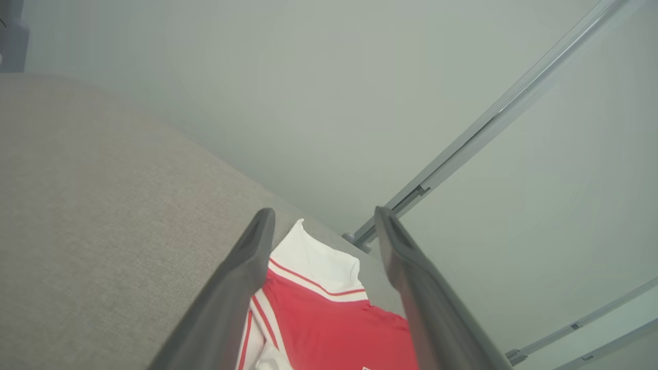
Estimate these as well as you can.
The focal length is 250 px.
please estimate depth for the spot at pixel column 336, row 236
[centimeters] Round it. approximately 46 centimetres
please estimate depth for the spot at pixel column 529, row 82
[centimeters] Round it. approximately 58 centimetres
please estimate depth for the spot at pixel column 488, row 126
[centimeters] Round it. approximately 64 centimetres
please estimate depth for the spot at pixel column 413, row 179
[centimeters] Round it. approximately 70 centimetres
